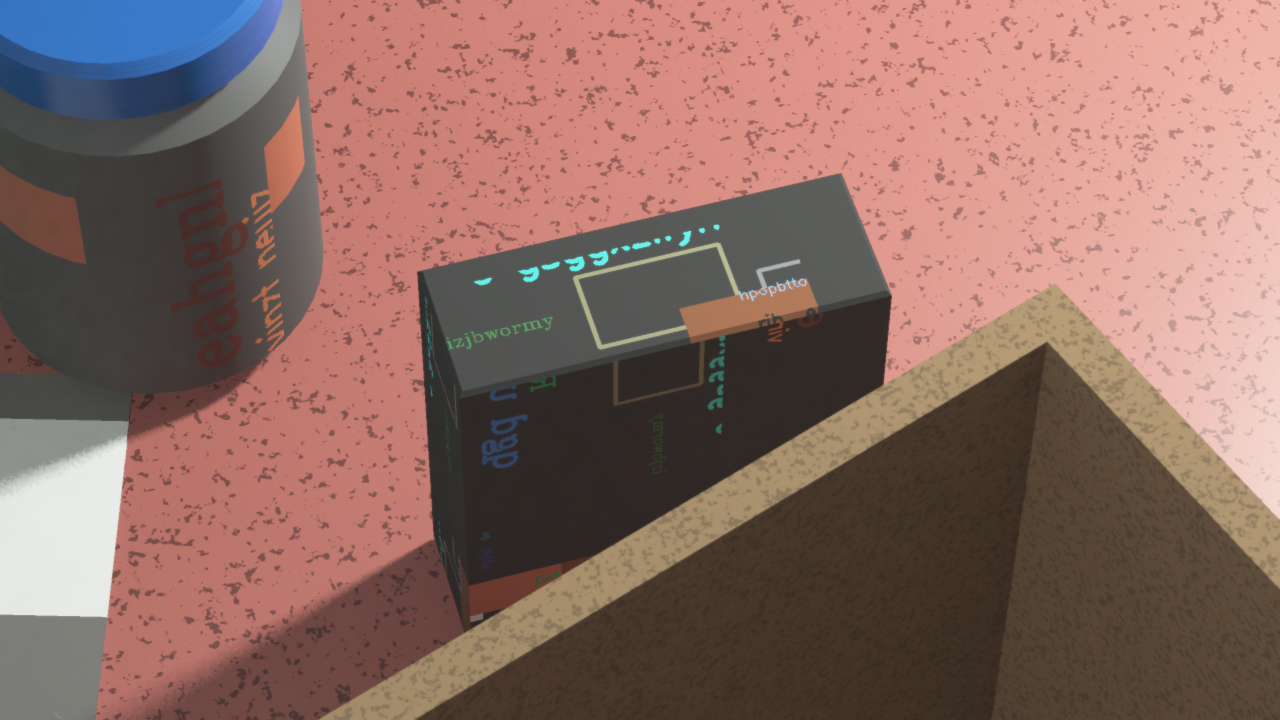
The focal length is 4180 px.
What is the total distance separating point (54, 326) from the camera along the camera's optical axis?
30.71 inches

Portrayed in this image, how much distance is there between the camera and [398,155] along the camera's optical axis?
32.78 inches

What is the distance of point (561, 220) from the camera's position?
82.3 cm

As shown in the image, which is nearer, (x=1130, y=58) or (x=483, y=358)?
(x=483, y=358)

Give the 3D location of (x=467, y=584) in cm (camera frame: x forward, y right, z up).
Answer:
(74.6, -3.1, -4.0)

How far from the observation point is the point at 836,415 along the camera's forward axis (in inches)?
20.80

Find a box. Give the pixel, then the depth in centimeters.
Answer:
(634, 374), 70.6 centimeters

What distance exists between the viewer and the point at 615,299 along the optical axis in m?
0.71

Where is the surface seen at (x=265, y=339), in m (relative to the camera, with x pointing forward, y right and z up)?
(0.791, -0.071, 0.004)

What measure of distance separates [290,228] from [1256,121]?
0.20 m

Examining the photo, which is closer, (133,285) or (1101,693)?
(1101,693)

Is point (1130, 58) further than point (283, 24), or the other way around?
point (1130, 58)

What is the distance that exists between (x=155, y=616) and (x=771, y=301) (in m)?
0.14

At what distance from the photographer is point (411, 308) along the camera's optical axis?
811mm

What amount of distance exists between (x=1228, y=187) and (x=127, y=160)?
0.23 metres

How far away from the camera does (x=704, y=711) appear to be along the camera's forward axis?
551 mm

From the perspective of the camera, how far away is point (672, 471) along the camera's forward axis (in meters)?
0.73

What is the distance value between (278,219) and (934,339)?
0.430 feet
